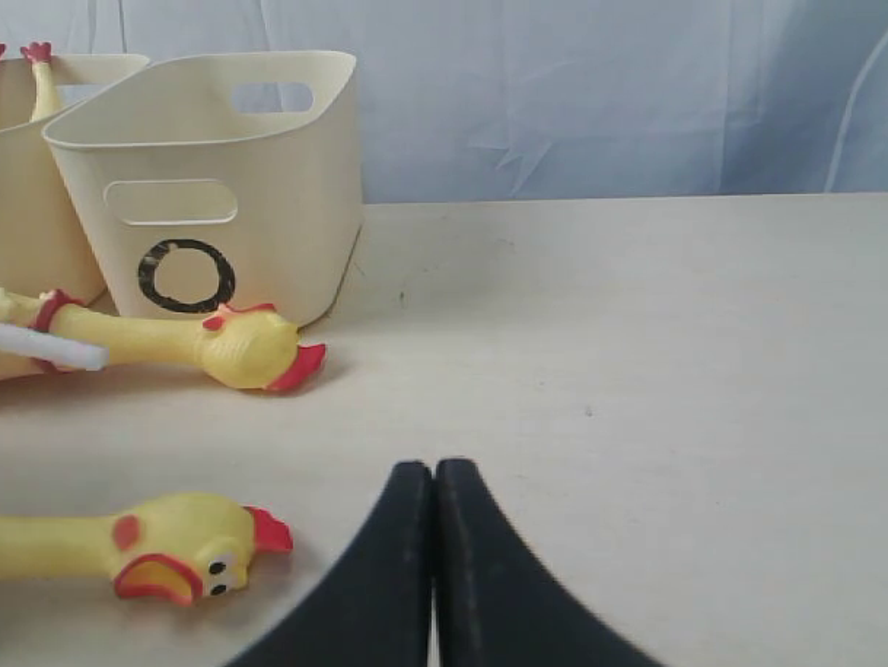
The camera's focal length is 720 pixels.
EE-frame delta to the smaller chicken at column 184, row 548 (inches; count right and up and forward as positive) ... -4, -5, 6
